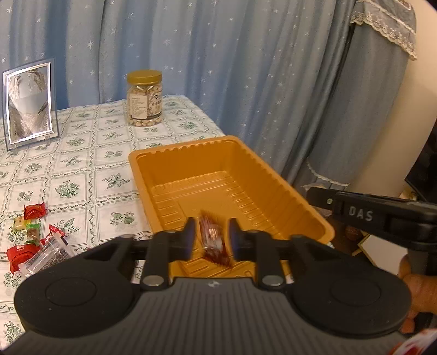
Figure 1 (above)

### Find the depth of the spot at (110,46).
538 millimeters

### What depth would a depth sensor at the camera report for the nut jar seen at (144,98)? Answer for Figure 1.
469 millimeters

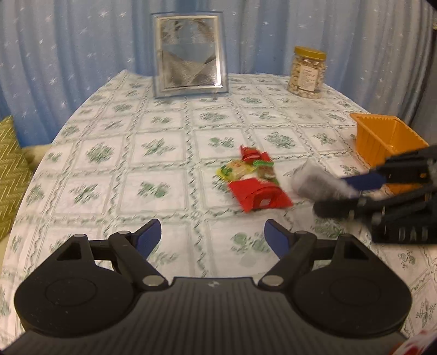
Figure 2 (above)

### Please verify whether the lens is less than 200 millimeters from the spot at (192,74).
No

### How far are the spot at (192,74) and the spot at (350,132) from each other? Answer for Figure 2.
378 millimeters

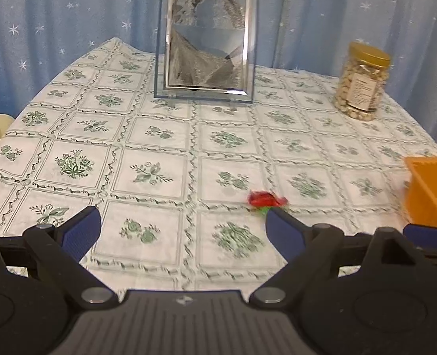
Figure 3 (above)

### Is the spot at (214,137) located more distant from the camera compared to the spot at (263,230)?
Yes

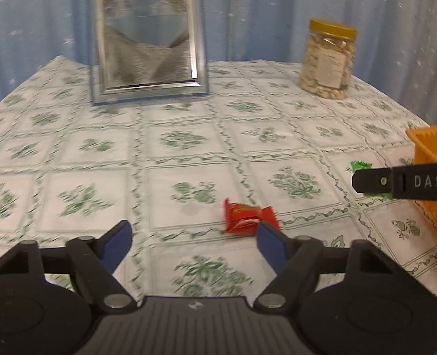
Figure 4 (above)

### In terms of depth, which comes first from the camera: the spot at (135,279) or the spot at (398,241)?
The spot at (135,279)

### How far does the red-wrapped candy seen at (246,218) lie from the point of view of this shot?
201 millimeters

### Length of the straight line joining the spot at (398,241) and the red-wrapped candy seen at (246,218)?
153 millimeters

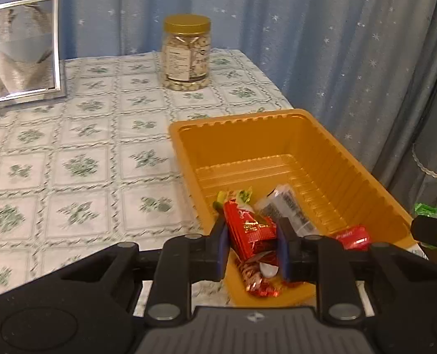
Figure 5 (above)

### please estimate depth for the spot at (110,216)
355 millimeters

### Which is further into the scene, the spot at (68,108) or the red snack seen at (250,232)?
The spot at (68,108)

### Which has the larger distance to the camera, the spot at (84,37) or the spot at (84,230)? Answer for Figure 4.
The spot at (84,37)

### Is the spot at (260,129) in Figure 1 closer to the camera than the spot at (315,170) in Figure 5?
No

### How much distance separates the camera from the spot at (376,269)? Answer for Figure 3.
71 millimeters

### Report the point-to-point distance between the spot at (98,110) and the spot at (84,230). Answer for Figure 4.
214 millimeters

